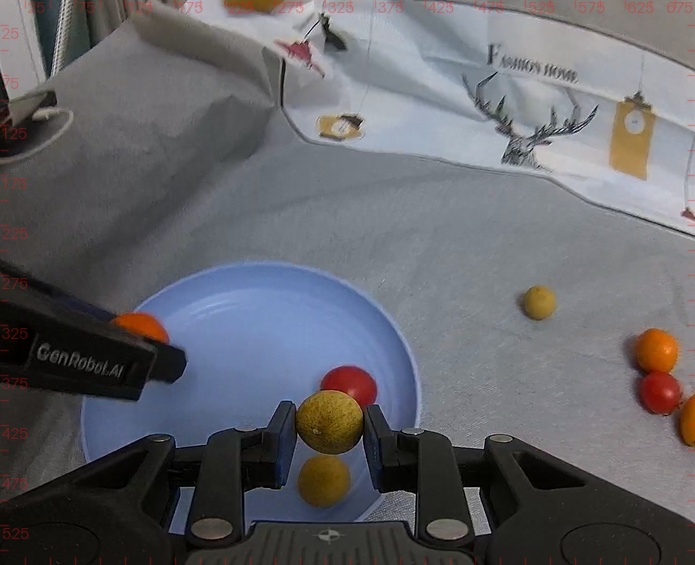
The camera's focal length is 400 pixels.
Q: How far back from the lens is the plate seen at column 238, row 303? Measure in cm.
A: 26.8
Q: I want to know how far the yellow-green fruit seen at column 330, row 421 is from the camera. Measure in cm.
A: 12.7
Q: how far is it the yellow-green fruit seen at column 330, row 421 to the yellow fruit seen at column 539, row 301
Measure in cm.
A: 21.3
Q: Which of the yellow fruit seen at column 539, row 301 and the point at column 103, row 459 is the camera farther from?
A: yellow fruit seen at column 539, row 301
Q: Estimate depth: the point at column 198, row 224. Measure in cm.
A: 35.1
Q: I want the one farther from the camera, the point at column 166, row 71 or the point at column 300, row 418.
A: point at column 166, row 71
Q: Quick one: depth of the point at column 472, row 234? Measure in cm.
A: 34.1
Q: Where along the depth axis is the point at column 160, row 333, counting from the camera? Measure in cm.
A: 17.6
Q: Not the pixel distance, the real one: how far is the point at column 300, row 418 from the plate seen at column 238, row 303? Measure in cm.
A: 15.3
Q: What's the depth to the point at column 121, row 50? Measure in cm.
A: 28.2
